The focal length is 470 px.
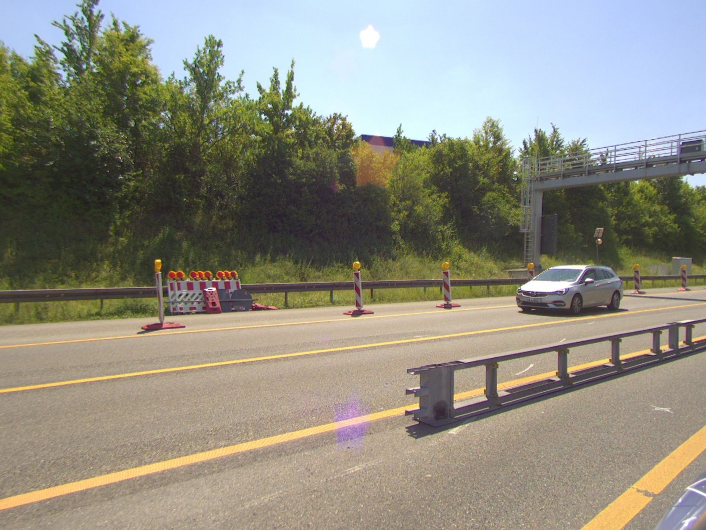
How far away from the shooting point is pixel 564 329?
35.7ft

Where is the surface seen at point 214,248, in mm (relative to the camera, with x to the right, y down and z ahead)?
(-6033, -691, 19935)

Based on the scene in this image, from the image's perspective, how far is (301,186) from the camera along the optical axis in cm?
2397

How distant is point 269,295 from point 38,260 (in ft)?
26.5

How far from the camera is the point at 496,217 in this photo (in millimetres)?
32446

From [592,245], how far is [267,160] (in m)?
30.7

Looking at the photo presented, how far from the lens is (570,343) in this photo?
9009 millimetres

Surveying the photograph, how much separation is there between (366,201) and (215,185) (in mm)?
9113

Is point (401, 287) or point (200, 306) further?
point (401, 287)

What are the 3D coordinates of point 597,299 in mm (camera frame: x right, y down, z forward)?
(7713, 1029, 15221)

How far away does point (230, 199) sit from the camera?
73.3 ft

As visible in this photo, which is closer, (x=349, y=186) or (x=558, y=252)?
(x=349, y=186)

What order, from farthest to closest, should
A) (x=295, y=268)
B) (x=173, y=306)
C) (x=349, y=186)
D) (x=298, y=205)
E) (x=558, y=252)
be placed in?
(x=558, y=252)
(x=349, y=186)
(x=298, y=205)
(x=295, y=268)
(x=173, y=306)

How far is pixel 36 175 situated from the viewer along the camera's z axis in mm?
18584

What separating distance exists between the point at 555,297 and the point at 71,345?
12744 millimetres

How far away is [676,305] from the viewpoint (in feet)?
57.3

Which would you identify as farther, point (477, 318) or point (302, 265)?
point (302, 265)

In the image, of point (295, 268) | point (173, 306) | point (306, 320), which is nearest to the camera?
point (306, 320)

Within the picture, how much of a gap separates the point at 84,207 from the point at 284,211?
30.1 feet

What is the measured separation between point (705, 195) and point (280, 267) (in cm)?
7460

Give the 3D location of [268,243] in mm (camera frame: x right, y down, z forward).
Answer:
(-3978, -955, 21640)

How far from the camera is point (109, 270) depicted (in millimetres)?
16174

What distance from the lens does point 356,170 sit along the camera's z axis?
26.3 meters
